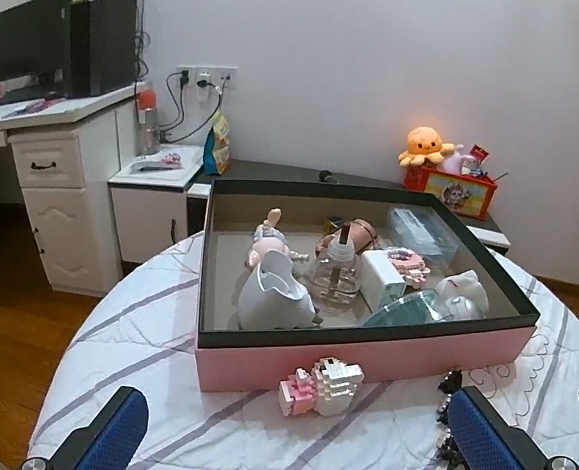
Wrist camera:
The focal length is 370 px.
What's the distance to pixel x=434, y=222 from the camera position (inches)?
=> approximately 16.9 inches
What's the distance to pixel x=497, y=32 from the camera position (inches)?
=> approximately 44.6 inches
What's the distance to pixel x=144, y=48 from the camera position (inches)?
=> approximately 51.0 inches
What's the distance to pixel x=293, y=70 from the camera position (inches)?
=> approximately 52.2 inches
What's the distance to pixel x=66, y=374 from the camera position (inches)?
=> approximately 8.8 inches
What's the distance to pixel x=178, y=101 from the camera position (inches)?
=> approximately 55.0 inches
